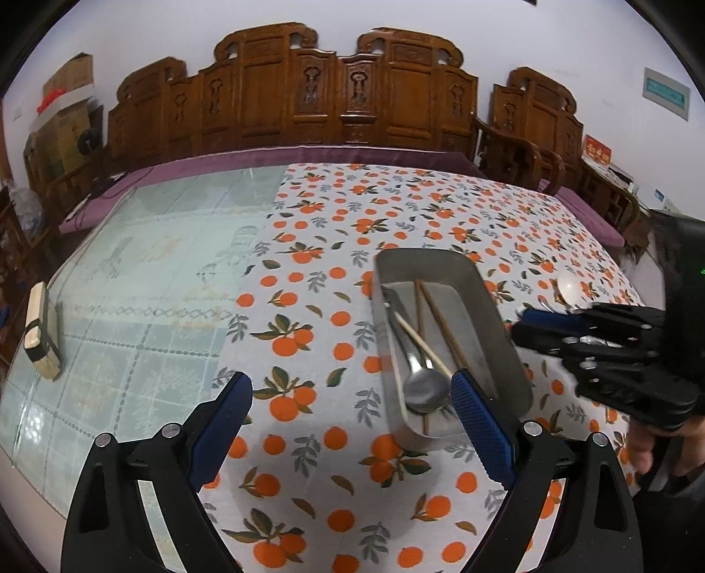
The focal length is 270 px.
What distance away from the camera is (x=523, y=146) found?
2.294 feet

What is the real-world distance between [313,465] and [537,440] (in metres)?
0.185

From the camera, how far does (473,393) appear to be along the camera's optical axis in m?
0.093

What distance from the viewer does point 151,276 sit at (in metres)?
0.340

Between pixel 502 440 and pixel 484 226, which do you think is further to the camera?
pixel 484 226

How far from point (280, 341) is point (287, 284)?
85 millimetres

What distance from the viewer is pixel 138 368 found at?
0.238 m

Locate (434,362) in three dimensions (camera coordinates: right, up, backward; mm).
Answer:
(84, -64, -263)

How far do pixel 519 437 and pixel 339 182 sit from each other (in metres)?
0.569

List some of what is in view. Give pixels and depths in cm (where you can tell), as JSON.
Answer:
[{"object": "steel tray", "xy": [495, 319], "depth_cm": 25.2}, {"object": "pale chopstick", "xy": [433, 357], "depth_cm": 26.3}, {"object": "white spoon", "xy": [569, 287], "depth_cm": 34.0}, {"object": "wooden-handled brush", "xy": [40, 335]}, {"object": "metal spoon", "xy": [421, 388], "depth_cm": 24.2}]

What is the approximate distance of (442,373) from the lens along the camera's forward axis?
253mm

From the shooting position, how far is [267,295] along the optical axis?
0.317 metres

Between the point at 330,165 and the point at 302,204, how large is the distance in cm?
21.6

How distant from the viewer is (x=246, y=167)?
91.1cm

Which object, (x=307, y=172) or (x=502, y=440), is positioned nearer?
(x=502, y=440)

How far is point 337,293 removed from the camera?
0.326 m

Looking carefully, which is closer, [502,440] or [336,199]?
[502,440]

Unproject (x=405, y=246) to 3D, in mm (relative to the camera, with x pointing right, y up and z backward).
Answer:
(80, 81, -398)
